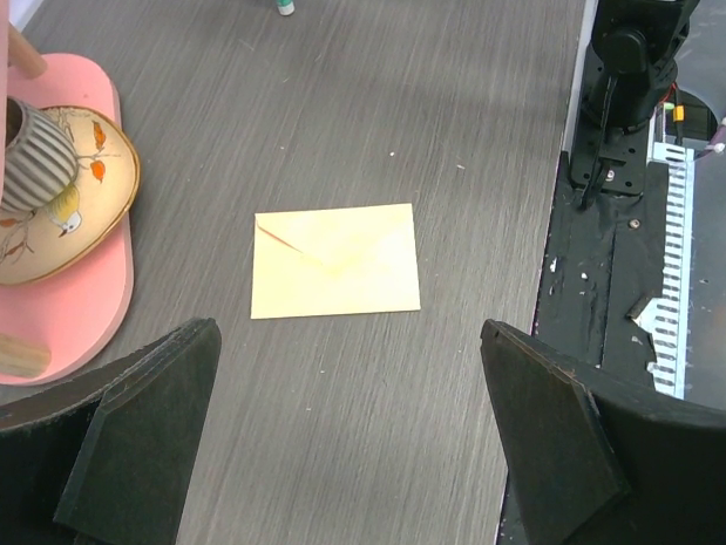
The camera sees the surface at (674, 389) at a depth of 0.38m.
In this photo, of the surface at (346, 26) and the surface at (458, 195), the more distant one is the surface at (346, 26).
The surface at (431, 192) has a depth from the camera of 0.47m.
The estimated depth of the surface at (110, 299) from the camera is 0.42m.
